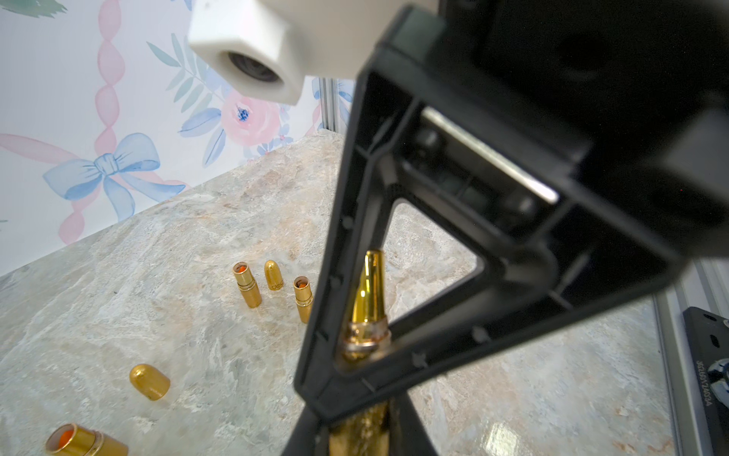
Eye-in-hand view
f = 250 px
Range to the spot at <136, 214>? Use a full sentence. In camera coordinates, the spot at <136, 214> has a depth of 44.6 centimetres.
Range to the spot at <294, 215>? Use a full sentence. In camera coordinates, the spot at <294, 215> has a depth of 44.5 centimetres.
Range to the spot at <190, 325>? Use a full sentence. In camera coordinates, the spot at <190, 325> has a depth of 29.9 centimetres.
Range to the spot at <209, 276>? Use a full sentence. In camera coordinates, the spot at <209, 276> has a depth of 35.0 centimetres.
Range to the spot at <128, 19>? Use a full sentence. In camera coordinates, the spot at <128, 19> has a depth of 37.1 centimetres.
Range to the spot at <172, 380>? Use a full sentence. In camera coordinates, the spot at <172, 380> has a depth of 25.6 centimetres.
